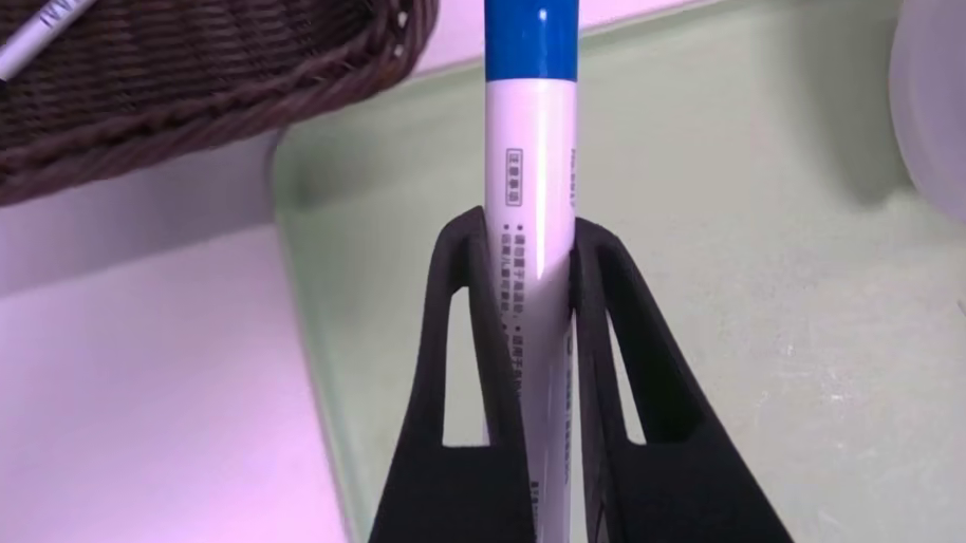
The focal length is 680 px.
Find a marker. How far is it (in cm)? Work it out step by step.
Position in the image: (543, 35)
Opposite edges: (486, 219), (574, 219)
Apparent size = 574 - 486 = 88 px
Physical size: about 1.5 cm
Distance = focal length * physical size / apparent size = 680 * 1.5 / 88 = 11.6 cm
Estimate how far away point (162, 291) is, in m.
0.31
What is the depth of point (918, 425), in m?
0.28
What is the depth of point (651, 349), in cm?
9.8
